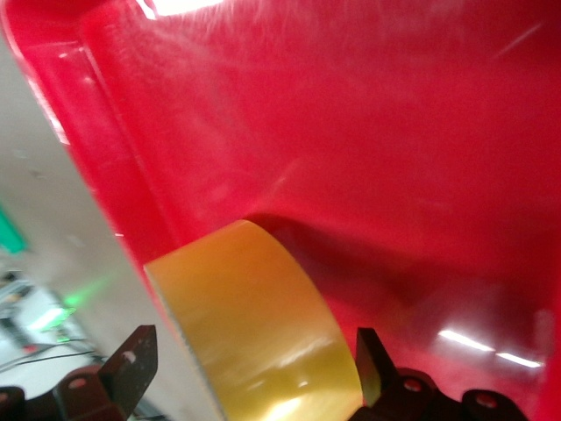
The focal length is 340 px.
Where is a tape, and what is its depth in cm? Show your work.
Location: (263, 308)
Opposite edges: (200, 368), (323, 300)
Span in the image = sqrt((323 - 200)^2 + (368 - 300)^2) = 141 px
Real span: about 5.1 cm
Distance = focal length * real span / span in the image = 340 * 5.1 / 141 = 12.3 cm
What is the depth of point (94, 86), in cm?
19.7
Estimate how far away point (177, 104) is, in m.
0.165
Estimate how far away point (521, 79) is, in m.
0.079
